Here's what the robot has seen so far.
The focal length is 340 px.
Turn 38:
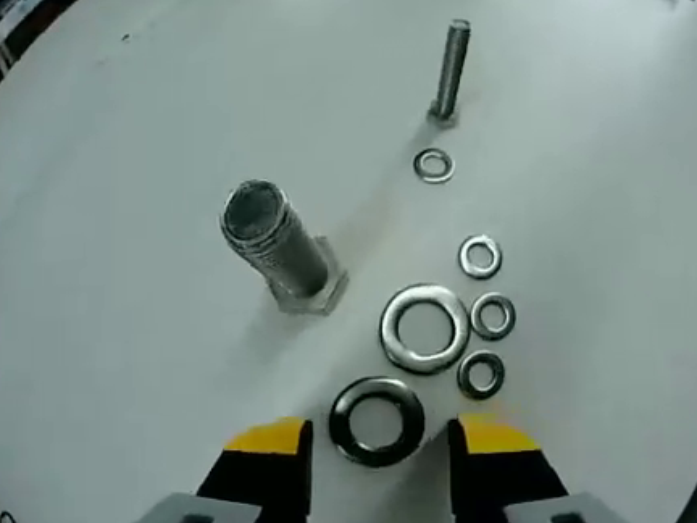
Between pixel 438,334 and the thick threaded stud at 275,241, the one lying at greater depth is pixel 438,334.
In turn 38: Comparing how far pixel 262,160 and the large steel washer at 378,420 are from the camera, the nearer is the large steel washer at 378,420.
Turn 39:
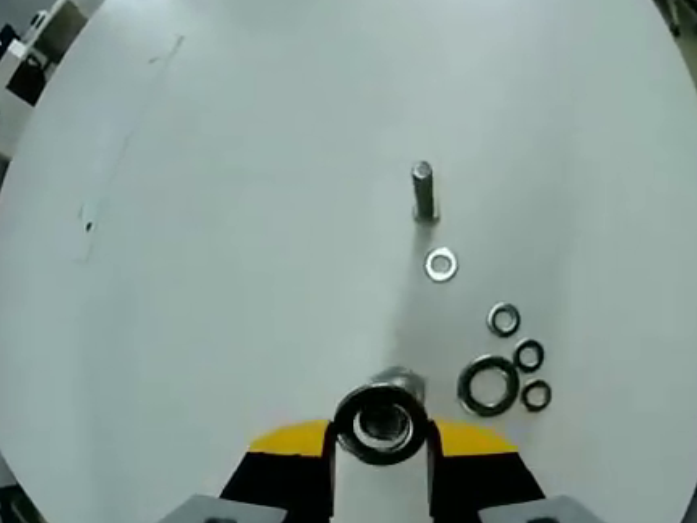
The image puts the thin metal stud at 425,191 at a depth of 6.3 inches.
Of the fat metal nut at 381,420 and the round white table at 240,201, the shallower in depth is the fat metal nut.
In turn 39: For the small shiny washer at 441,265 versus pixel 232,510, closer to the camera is pixel 232,510.
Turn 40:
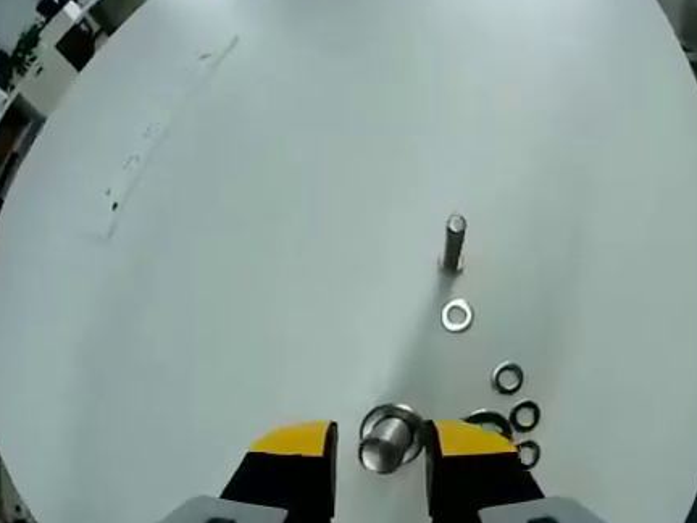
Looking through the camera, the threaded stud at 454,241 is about 6.3 inches away.
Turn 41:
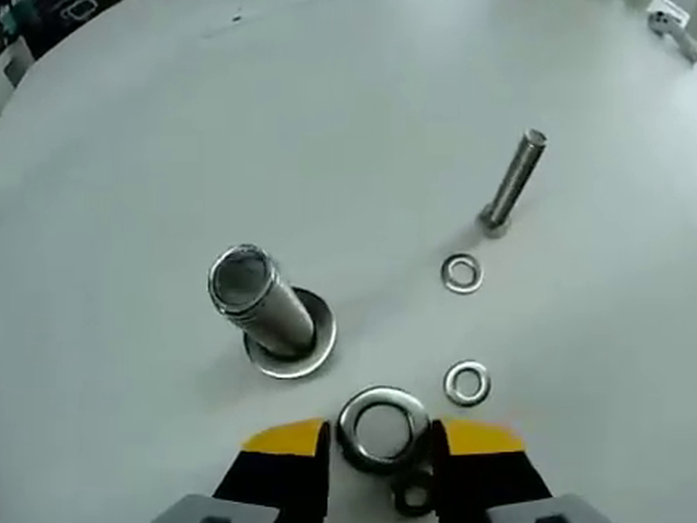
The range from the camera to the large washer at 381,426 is 4.8 inches.
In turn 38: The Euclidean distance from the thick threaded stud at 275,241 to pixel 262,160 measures 3.9 inches.
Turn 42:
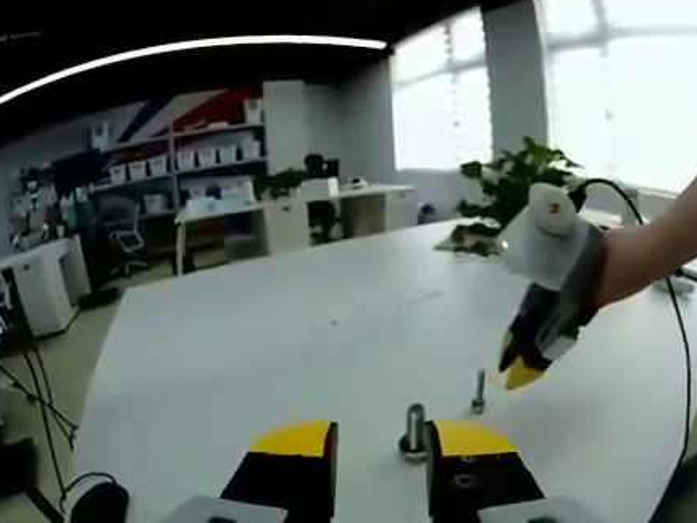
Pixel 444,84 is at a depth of 140.2 inches.
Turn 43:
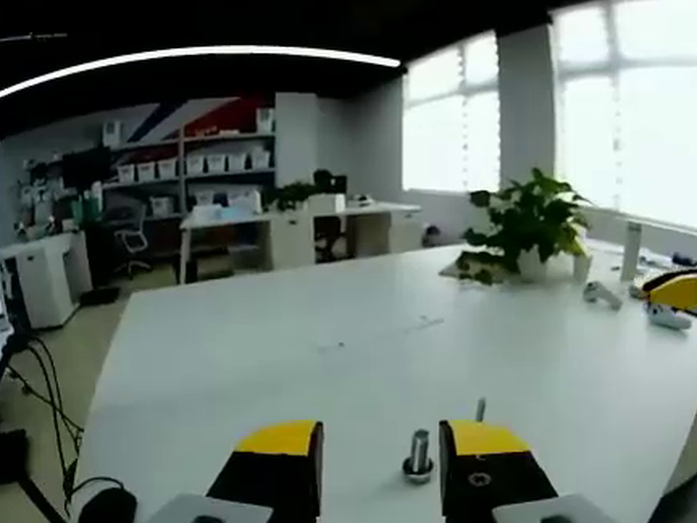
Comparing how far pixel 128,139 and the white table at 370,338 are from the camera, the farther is pixel 128,139.
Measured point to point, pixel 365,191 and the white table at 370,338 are 206.4 inches apart.
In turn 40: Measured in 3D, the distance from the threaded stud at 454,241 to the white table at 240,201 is 6.9 inches.
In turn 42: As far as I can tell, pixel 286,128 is 217.0 inches from the camera.
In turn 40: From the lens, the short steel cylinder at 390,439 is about 4.9 inches away.
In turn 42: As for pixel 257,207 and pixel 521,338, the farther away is pixel 257,207.
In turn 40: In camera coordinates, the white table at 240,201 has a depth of 10.3 inches.
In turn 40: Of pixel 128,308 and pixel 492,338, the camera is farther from pixel 128,308.
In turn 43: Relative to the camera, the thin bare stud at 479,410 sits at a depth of 14.8 inches.
